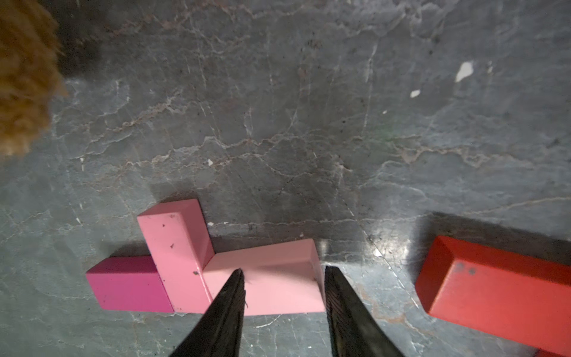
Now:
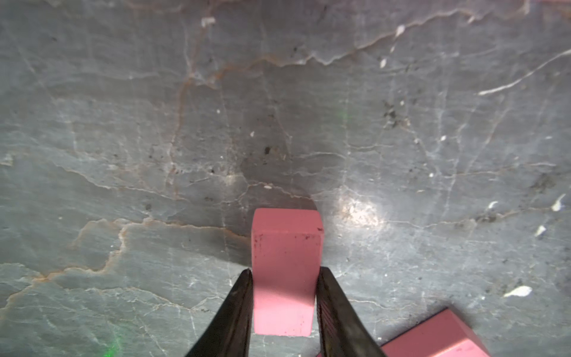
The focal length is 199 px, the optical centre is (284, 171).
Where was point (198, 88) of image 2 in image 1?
[138, 324]
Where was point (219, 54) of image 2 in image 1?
[141, 313]
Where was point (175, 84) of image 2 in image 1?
[130, 322]
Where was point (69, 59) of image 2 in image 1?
[94, 314]
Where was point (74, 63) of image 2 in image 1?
[96, 316]
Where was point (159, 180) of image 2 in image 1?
out of view
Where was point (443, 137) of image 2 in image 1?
[251, 345]
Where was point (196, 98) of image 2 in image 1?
[139, 327]
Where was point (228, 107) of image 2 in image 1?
[152, 330]
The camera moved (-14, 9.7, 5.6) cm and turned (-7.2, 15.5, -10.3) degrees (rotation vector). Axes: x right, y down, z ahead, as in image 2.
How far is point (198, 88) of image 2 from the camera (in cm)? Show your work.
Same point in image 1: (138, 324)
Lens distortion: small, but non-square pixels can throw off triangulation
Depth by eye ≈ 7.3 cm
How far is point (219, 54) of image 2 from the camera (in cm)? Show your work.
Same point in image 1: (141, 313)
Lens distortion: small, but non-square pixels can throw off triangulation
Depth by eye ≈ 6.9 cm
